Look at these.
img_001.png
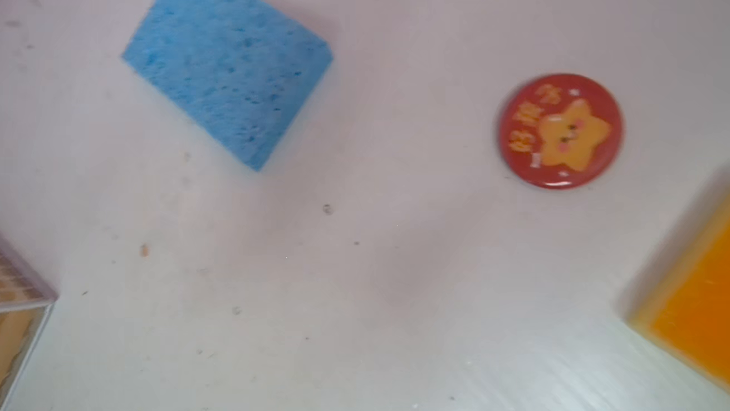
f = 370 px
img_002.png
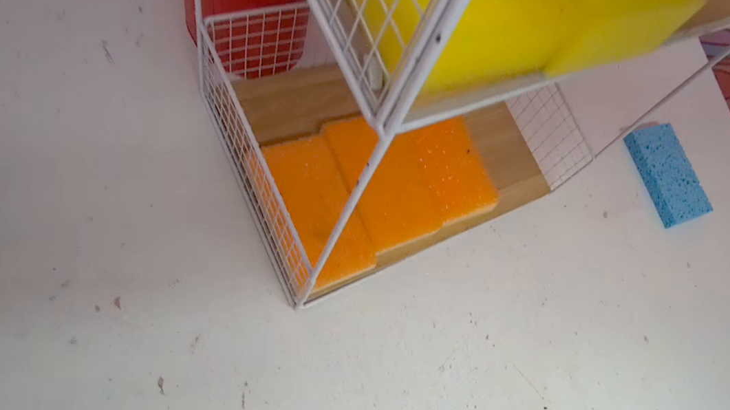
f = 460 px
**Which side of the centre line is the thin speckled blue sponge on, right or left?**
Right

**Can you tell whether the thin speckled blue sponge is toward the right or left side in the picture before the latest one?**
Left

